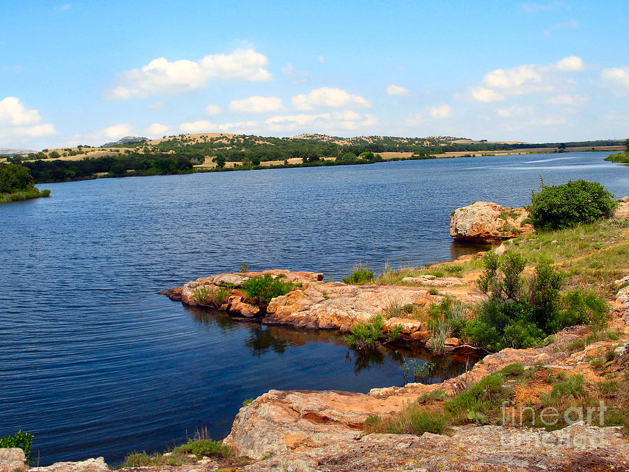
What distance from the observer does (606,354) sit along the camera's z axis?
7.77m

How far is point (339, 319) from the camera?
15523 millimetres

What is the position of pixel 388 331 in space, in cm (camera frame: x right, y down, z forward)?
(234, 302, 1434)

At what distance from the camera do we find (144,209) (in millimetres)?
52281

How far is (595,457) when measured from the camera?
487cm

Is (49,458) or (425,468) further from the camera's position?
(49,458)

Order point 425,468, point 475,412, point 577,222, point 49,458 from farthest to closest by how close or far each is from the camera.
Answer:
1. point 577,222
2. point 49,458
3. point 475,412
4. point 425,468

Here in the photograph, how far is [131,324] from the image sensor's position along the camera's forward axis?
16.7 meters

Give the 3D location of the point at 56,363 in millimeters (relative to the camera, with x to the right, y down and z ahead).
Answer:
(-7798, 3841, 13641)

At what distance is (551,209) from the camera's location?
24.3 meters

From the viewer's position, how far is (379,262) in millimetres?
23766

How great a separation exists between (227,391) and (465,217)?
71.0 feet

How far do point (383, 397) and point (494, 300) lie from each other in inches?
228

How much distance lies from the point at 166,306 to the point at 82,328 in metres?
3.35

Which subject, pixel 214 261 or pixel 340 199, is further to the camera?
pixel 340 199

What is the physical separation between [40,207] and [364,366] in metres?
62.7

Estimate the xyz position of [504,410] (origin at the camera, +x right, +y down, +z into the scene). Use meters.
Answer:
(2.89, 2.64, 6.85)

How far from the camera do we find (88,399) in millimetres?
11344

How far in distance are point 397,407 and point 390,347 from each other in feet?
17.9

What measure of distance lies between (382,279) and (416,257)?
7.02m

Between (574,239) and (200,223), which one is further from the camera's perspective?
(200,223)

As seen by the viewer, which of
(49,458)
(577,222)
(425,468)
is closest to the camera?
(425,468)

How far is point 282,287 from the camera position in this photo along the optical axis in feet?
57.8
